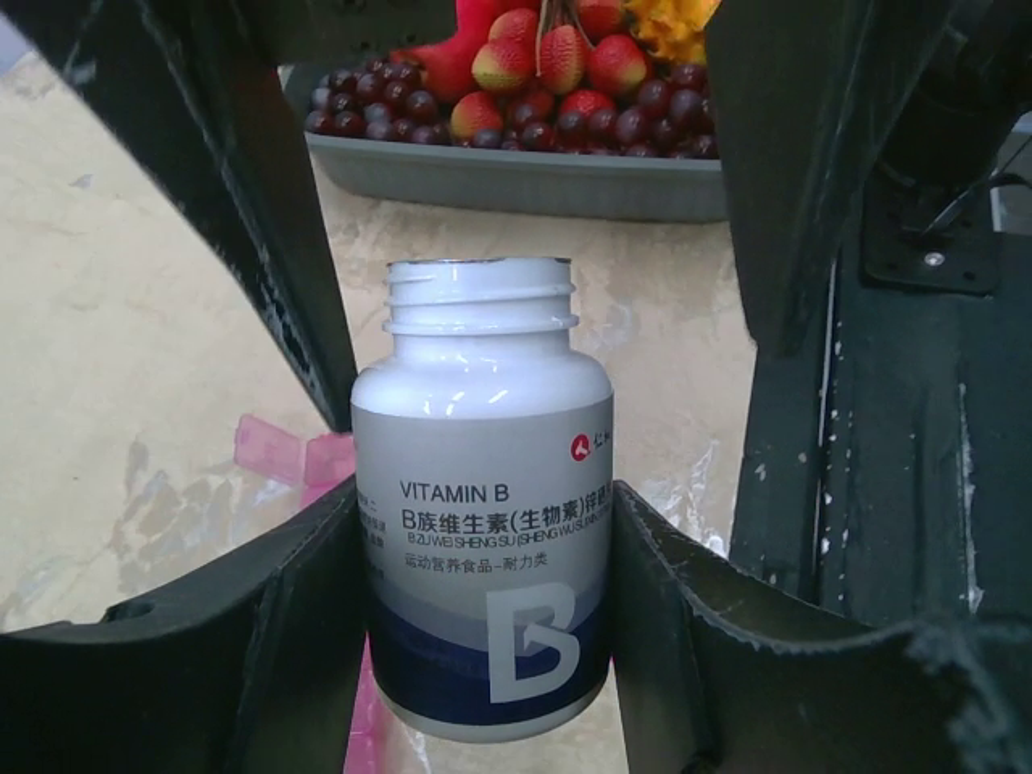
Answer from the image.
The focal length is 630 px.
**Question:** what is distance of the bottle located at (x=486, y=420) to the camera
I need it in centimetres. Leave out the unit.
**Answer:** 10.2

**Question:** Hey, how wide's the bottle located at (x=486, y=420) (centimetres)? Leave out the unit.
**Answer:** 4.6

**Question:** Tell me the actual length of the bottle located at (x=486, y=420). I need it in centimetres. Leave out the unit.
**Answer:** 8.5

